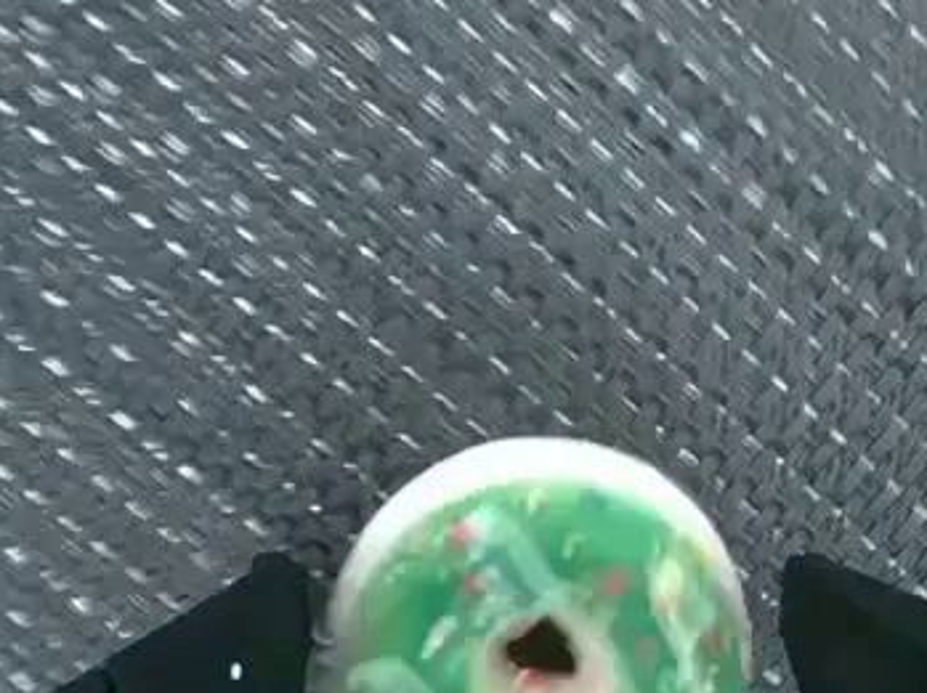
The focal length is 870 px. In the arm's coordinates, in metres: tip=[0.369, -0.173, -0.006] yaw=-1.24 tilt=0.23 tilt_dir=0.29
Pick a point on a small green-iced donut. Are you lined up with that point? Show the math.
Small green-iced donut: at (543, 659)
Going straight down, the gripper lands at: (548, 589)
Offset right in the image ~ -0.002 m
Offset up in the image ~ -0.003 m
Image right, in the arm's axes = (cos(yaw), sin(yaw)) = (cos(-1.24), sin(-1.24)) = (0.325, -0.946)
Image up, in the arm's axes = (-sin(yaw), cos(yaw)) = (0.946, 0.325)
Move = offset right * image right + offset up * image up = -0.002 * (0.325, -0.946) + (-0.003) * (0.946, 0.325) = (-0.003, 0.001) m
New position = tip + move = (0.369, -0.173) + (-0.003, 0.001) = (0.366, -0.172) m
Length of the move = sqrt((-0.003)**2 + 0.001**2) = 0.003 m
Lined up (within 0.02 m)? 0.003 < 0.02, so yes
